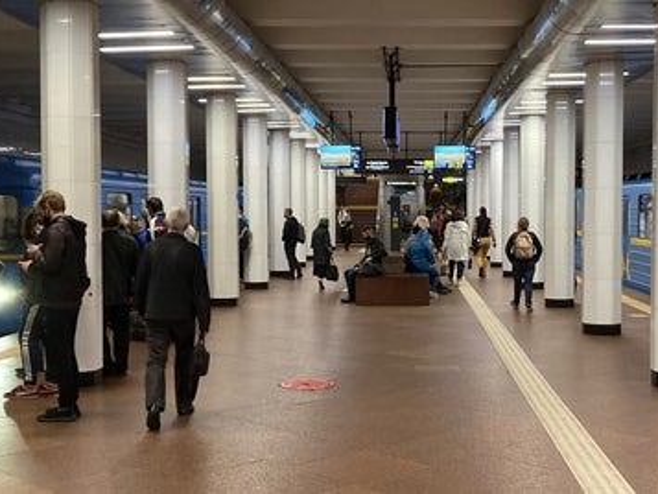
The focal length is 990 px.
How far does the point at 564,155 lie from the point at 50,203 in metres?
9.93

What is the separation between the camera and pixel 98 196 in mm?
9011

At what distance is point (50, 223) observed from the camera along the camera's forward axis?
24.6ft

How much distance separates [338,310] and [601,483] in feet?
33.0

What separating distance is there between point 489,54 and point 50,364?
10.6 m

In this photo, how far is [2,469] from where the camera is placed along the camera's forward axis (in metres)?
6.13

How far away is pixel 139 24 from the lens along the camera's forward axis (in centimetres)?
1023

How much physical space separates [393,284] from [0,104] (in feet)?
33.0

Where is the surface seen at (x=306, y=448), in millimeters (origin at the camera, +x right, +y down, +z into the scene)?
(-142, 1324, 6489)

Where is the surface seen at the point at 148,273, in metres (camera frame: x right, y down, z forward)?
(-1.30, 0.19, 7.21)

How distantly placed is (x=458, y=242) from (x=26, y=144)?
35.8 feet

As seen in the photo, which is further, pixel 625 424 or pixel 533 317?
pixel 533 317

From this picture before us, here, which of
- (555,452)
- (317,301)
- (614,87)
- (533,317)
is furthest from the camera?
(317,301)

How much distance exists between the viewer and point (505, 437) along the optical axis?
22.1 feet

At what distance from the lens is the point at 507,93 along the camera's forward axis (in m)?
15.6

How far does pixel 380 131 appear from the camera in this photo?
1257 inches

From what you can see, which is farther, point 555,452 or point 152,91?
point 152,91

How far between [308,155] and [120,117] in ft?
21.7

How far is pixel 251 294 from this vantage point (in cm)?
1872

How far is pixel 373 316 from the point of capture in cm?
1470

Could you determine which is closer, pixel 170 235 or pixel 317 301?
pixel 170 235

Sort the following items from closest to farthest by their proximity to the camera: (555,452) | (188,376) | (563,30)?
(555,452) < (188,376) < (563,30)

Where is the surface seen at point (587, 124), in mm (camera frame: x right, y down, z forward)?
(3205, -1524, 12061)
